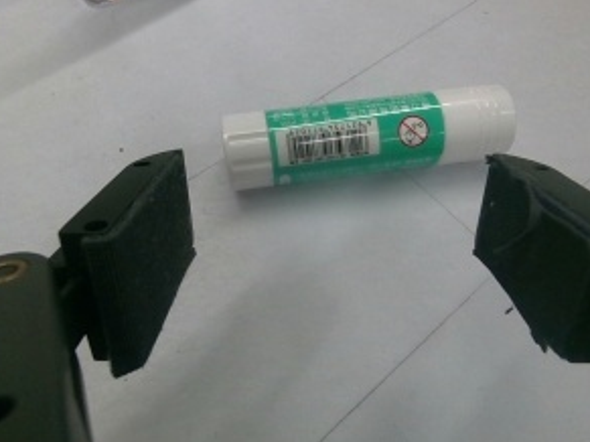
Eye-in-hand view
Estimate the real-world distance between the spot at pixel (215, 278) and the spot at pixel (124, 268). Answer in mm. It's about 62 millimetres.
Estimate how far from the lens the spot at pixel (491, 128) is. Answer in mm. 143 millimetres from the camera.
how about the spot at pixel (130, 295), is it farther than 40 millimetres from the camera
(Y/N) Y.
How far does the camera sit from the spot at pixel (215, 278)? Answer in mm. 138 millimetres, roughly.
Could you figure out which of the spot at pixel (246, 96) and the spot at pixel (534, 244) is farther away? The spot at pixel (246, 96), I'd say.
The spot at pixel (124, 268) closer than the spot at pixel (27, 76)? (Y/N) Y.
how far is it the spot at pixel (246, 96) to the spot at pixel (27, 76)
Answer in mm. Straight line: 90 millimetres.
